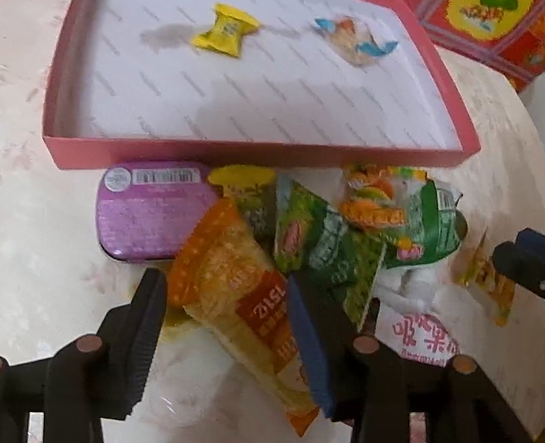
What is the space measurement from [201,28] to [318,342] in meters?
0.219

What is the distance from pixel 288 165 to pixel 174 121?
0.069 meters

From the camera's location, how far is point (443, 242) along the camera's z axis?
0.181 meters

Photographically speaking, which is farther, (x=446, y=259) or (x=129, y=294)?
(x=446, y=259)

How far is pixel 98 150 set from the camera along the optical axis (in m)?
0.140

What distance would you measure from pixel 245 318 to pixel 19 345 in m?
0.108

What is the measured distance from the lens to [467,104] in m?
0.292

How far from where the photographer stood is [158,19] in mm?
202

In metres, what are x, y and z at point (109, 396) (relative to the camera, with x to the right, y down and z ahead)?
(-0.034, 0.039, 0.062)

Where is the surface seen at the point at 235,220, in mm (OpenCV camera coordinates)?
(-16, -1, 142)

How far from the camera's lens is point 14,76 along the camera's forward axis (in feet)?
0.514

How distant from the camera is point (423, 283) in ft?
0.612

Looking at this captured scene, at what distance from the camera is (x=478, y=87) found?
0.313 m

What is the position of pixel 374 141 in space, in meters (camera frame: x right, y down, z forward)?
(0.072, -0.054, 0.226)

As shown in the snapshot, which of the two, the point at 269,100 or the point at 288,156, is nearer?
the point at 288,156

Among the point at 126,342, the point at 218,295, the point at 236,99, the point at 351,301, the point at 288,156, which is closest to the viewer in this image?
the point at 126,342

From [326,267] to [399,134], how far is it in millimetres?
138

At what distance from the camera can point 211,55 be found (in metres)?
0.205

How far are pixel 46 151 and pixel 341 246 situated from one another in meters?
0.161

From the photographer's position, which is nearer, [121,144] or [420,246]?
[121,144]

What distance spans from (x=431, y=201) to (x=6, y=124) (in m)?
0.252

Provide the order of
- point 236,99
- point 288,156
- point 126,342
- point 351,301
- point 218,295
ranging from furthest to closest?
point 236,99, point 288,156, point 351,301, point 218,295, point 126,342

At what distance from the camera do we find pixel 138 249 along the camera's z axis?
141 mm
